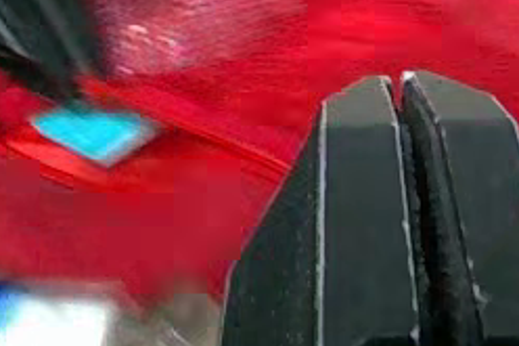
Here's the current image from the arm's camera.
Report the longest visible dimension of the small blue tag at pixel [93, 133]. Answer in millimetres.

Roughly 32mm

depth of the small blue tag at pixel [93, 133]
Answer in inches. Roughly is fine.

Roughly 9in

